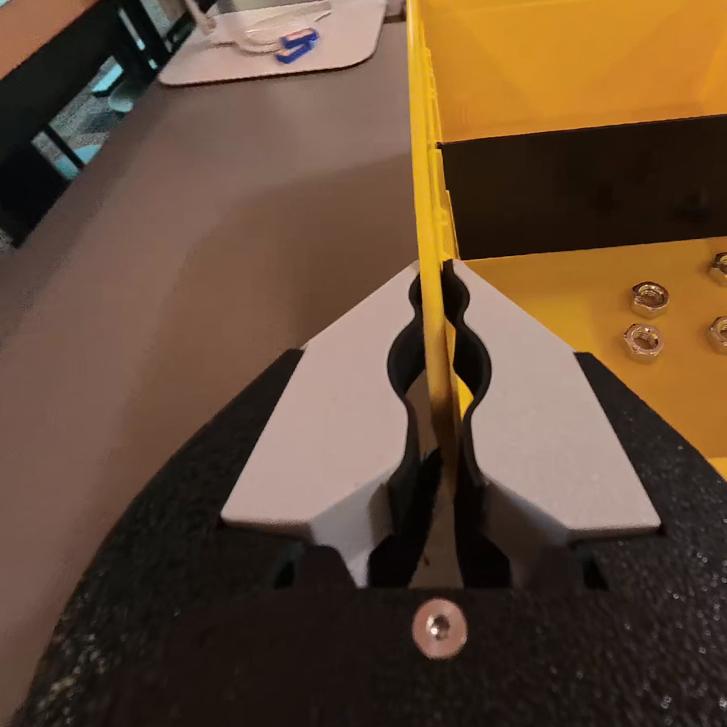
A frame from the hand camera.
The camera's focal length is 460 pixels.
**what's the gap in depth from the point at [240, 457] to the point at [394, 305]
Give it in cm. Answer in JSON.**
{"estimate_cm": 3.0}

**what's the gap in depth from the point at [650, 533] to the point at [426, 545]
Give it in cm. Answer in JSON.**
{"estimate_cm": 12.8}

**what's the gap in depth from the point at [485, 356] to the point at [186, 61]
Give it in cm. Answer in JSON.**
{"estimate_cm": 39.2}

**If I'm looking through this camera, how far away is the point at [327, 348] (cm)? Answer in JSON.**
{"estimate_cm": 9.9}

